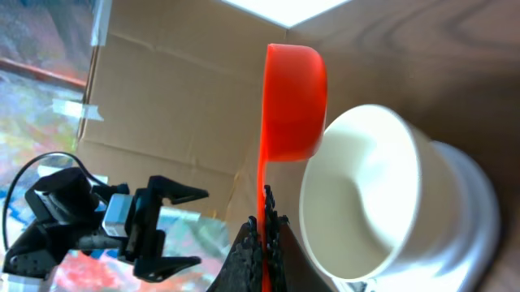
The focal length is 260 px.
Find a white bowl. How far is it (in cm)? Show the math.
Location: (379, 198)
Endpoints: (300, 206), (451, 173)
Size in pixels = √((451 - 300)² + (206 - 173)²) = 155 px
Actual size ≈ 16.3 cm
Depth = focal length · actual size / size in pixels = 260 · 16.3 / 155 = 27.3 cm
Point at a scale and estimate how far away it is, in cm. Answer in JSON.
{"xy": [452, 272], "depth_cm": 22.0}
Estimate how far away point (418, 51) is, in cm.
34.7
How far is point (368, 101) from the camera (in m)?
0.420
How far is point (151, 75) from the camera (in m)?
0.921
